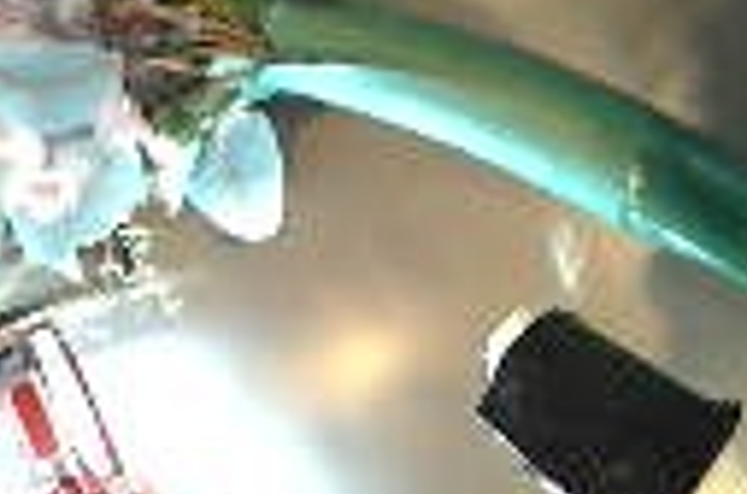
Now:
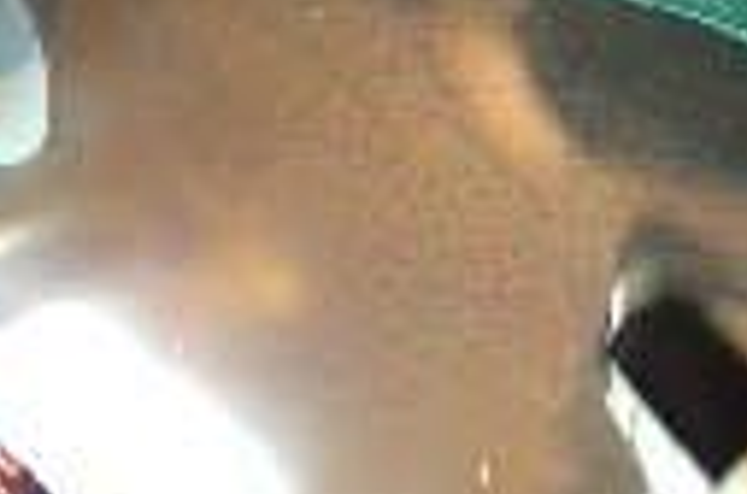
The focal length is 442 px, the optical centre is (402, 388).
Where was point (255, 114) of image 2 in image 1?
[442, 247]
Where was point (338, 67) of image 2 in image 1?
[493, 231]
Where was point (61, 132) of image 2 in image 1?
[295, 223]
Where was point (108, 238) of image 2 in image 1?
[318, 300]
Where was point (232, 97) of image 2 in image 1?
[429, 234]
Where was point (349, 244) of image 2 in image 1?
[489, 324]
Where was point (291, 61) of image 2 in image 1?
[467, 223]
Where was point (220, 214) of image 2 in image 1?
[409, 298]
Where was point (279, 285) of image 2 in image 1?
[441, 344]
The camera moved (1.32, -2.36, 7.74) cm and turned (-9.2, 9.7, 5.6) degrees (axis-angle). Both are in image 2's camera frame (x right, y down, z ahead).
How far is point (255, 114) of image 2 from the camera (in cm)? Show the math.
Same point in image 1: (442, 247)
Lens distortion: too large to triangulate
Depth ≈ 8.7 cm
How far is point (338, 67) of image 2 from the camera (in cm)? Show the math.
Same point in image 1: (493, 231)
Lens distortion: too large to triangulate
Depth ≈ 7.5 cm
